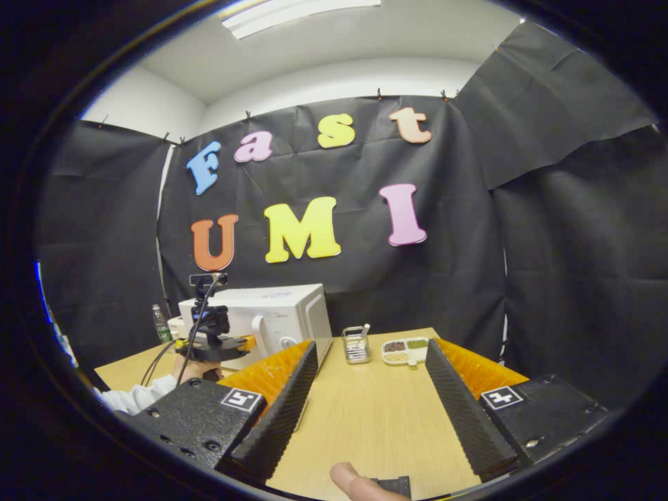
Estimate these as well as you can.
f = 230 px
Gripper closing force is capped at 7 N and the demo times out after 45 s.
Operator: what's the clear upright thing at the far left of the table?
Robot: It's a plastic bottle.
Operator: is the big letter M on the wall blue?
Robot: No, the M is yellow.
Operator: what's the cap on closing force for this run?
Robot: The closing force is capped at 7 N.
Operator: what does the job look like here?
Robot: It looks like a demo being recorded with a hand-held gripper at a wooden table, but the exact task isn't clear.
Operator: farther from camera: point [472, 157] or the white divided dish at [405, 350]? Reply in plain English.
Robot: Point [472, 157], by depth.
